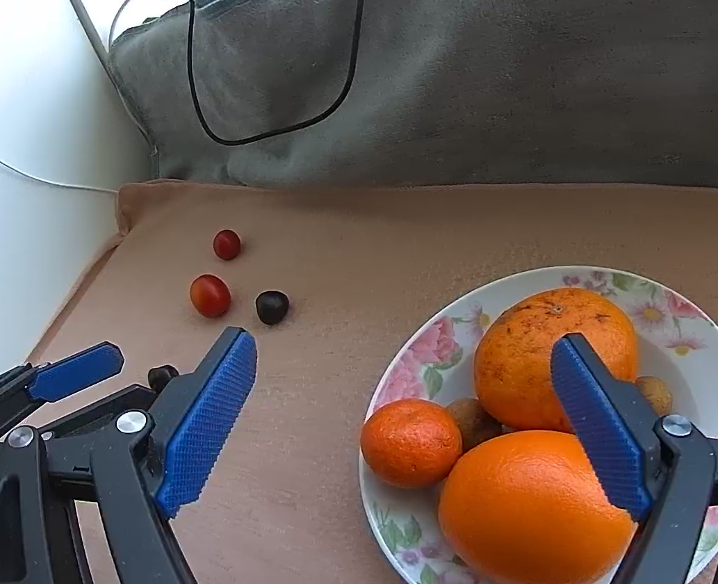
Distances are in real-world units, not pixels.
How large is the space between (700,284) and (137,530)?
0.891 ft

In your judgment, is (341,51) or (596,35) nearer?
(596,35)

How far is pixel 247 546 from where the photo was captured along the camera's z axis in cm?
20.2

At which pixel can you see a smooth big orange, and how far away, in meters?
(529,512), 0.118 meters

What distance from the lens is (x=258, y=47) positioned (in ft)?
0.859

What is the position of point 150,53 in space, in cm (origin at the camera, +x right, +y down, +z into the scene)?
(-21.2, -22.1, 33.7)

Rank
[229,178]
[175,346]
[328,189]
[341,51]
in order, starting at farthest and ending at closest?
[229,178] → [328,189] → [175,346] → [341,51]

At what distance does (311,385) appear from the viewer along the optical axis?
0.260 meters

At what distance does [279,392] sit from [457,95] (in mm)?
212

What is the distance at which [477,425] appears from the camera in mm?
182

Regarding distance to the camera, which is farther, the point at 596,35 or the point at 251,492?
the point at 251,492

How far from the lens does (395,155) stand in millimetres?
284

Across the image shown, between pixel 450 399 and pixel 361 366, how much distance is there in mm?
64

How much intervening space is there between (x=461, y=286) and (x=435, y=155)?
0.296 ft

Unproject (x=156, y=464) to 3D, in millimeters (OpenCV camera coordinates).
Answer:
(-40, 36, 74)

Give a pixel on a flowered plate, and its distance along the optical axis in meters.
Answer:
[704,330], 0.154 meters

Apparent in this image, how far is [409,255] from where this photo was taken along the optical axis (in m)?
0.294

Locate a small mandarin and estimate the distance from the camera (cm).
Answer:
[409,441], 15.9 cm

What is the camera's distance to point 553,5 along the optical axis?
164 millimetres

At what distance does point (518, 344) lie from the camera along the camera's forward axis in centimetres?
15.9
